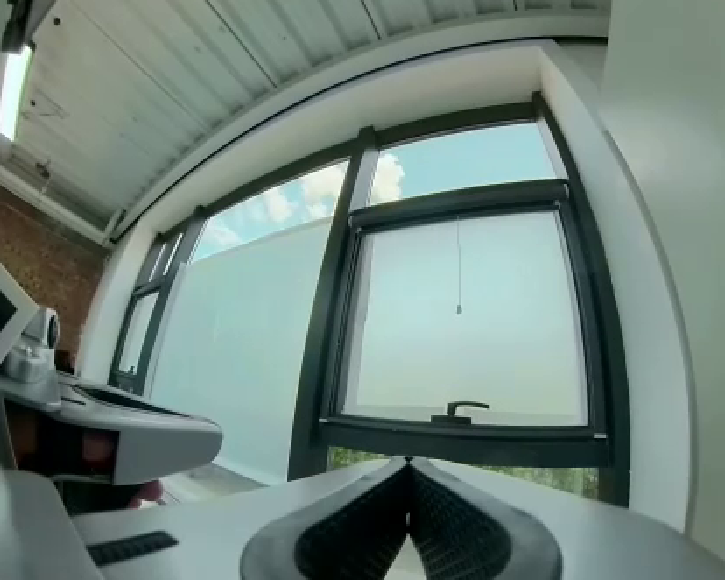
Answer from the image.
camera to the surface at [303, 367] distance pls
34.8 in

distance from camera to the surface at [550, 297]?
27.5 in

Compute the depth of the surface at [321, 109] in camera coordinates.
54.5 in

whether the surface at [272, 304] is farther from the viewer than the surface at [464, 512]
yes

Looking at this photo, what's the depth of the surface at [557, 144]?
31.7 in

